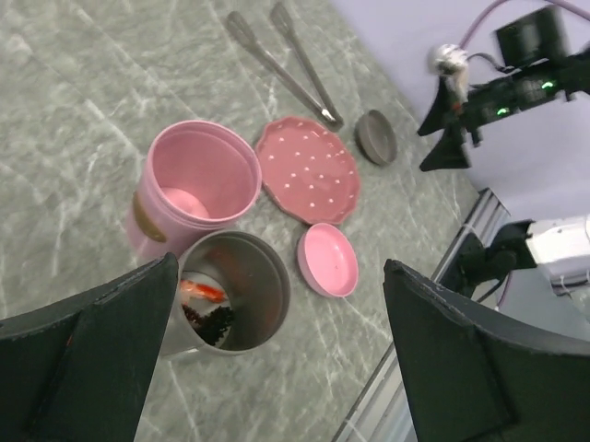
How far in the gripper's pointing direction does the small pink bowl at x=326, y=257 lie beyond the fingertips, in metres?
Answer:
About 0.231 metres along the axis.
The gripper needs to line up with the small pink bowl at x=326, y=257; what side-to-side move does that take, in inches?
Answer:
From here, 2.1 inches right.
